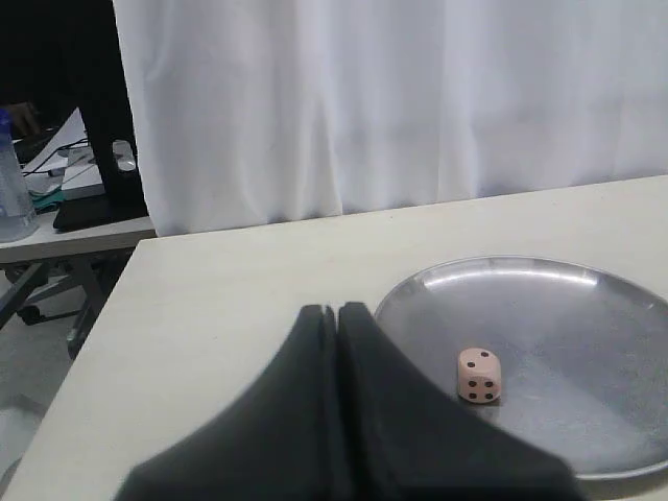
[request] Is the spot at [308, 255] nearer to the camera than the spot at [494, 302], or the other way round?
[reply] the spot at [494, 302]
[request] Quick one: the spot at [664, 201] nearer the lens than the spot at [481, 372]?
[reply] nope
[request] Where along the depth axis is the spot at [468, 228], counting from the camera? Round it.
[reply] 64 cm
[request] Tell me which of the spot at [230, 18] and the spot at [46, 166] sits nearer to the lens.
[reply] the spot at [230, 18]
